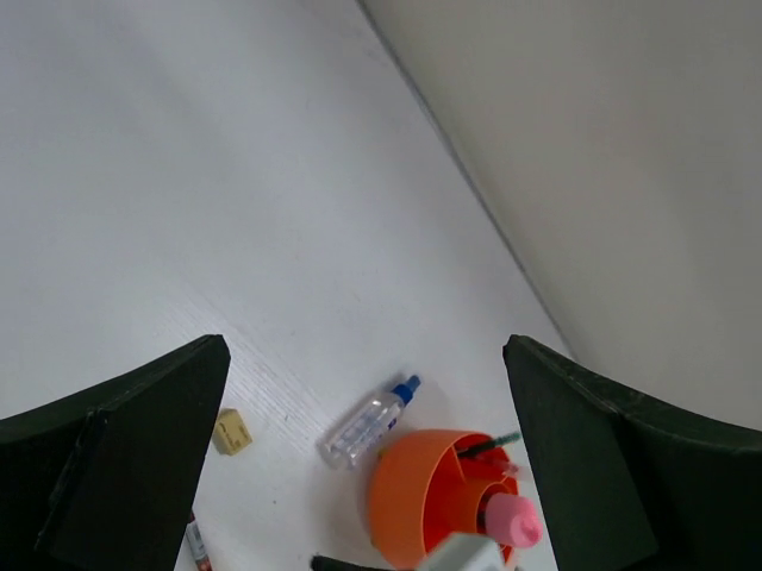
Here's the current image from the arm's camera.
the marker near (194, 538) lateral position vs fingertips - left by 6 in
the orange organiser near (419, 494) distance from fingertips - 12 in
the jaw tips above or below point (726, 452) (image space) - above
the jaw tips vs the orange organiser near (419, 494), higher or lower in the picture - higher
